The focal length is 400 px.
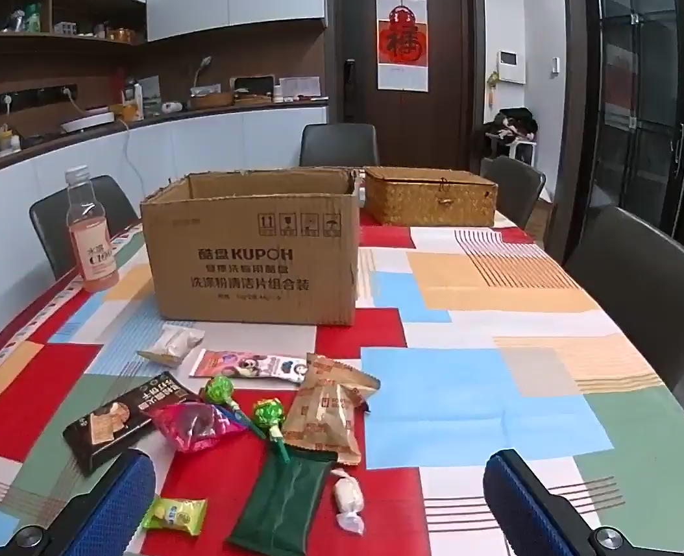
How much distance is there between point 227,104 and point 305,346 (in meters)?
2.134

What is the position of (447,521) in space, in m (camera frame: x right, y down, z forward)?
(0.073, 0.158, 0.222)

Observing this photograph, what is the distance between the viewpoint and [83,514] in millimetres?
61

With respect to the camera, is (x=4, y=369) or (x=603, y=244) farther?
(x=603, y=244)

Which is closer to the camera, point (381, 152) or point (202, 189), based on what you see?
point (202, 189)

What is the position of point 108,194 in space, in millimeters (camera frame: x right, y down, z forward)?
(-698, -277, 1053)

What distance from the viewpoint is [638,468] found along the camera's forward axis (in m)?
0.244

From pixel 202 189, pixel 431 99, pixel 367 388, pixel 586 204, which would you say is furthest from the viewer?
pixel 431 99

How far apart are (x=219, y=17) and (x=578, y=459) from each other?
2382 millimetres

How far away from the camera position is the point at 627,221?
2.004 feet

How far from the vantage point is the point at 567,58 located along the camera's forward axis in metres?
1.612

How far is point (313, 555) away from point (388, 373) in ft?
0.638

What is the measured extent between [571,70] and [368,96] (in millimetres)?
1309

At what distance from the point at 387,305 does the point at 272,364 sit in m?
0.181

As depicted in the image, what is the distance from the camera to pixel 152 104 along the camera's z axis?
221.9 cm

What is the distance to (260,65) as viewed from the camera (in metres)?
2.191

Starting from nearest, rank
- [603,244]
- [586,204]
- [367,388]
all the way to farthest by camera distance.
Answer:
[367,388] < [603,244] < [586,204]

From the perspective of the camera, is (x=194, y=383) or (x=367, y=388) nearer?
(x=367, y=388)

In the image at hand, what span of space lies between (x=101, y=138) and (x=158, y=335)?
1408 mm

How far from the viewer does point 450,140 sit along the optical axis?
2.581m

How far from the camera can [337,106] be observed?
2357 millimetres

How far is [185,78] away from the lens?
2.194 m

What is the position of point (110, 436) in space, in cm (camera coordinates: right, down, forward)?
(-18.7, 12.3, 26.4)
